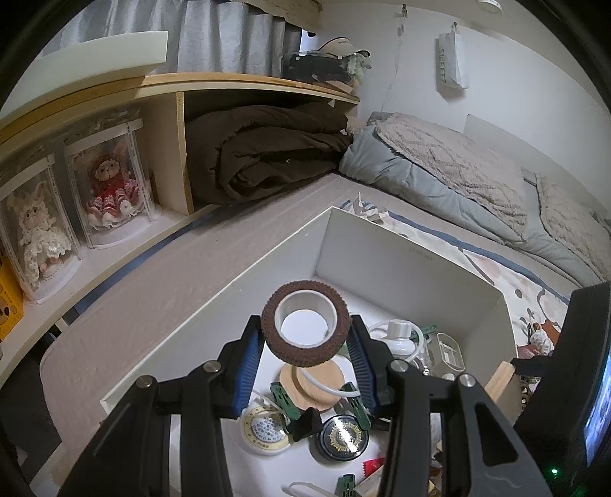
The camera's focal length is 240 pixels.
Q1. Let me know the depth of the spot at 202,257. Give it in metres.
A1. 0.374

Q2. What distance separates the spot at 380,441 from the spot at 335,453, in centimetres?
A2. 5.6

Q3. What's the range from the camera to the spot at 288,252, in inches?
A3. 9.1

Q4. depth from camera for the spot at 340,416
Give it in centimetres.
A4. 18.3

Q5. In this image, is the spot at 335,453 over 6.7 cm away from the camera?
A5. yes

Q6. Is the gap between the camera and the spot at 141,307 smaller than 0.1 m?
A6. no

